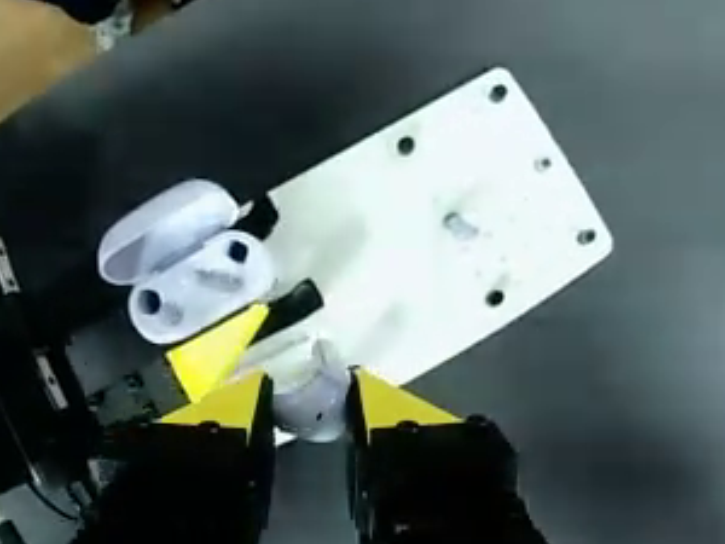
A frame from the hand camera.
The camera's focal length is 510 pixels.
### What is the depth value of the spot at pixel x=93, y=288? Measure in millimeters. Just the number.
184

### What is the depth value of the spot at pixel x=714, y=409? Measure in millimeters. Just the number.
339

### What is the depth value of the spot at pixel x=329, y=250? Measure in millimeters. Just the number.
346

### What is the depth value of the spot at pixel x=325, y=228? Measure in millimeters. Just the number.
347

### What is the depth value of the spot at pixel x=317, y=535? Measure in millimeters. Just the number.
341

### What is the depth value of the spot at pixel x=15, y=458? Measure in millimeters. Just the number.
153

### At what distance from the camera does the spot at pixel x=593, y=375 appear? Measure in millimeters. Just the number.
344

